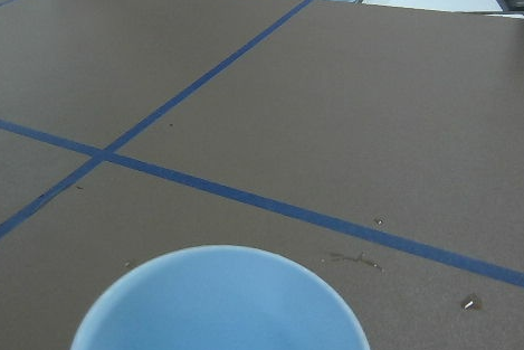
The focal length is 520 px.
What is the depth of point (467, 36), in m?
0.515
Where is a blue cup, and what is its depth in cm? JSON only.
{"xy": [209, 332], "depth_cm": 17.0}
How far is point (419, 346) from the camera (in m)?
0.222
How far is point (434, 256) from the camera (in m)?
0.265
